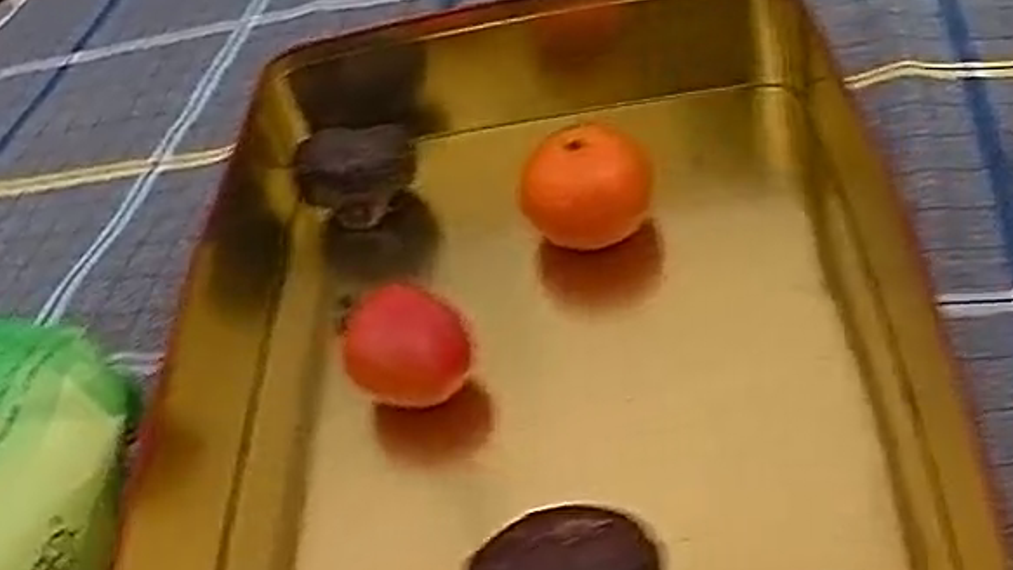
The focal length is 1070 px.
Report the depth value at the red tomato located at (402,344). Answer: Approx. 27.1 cm.
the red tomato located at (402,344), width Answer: Approx. 3.4 cm.
